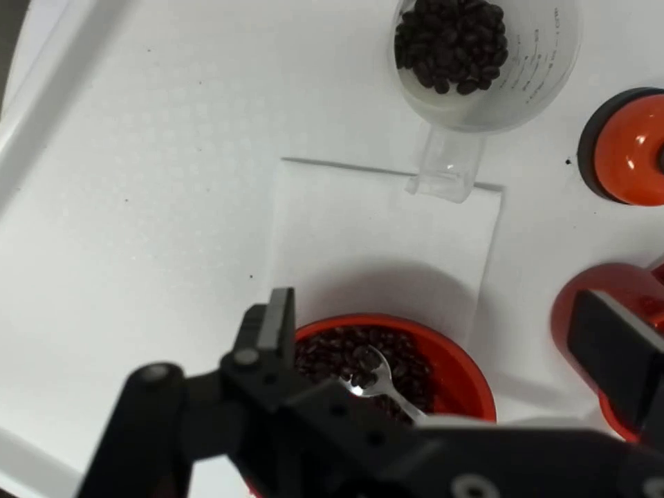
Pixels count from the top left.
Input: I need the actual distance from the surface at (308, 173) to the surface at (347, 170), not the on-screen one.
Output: 25 millimetres.
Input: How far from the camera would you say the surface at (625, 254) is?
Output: 343 millimetres.
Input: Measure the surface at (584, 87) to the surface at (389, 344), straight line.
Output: 201 millimetres.
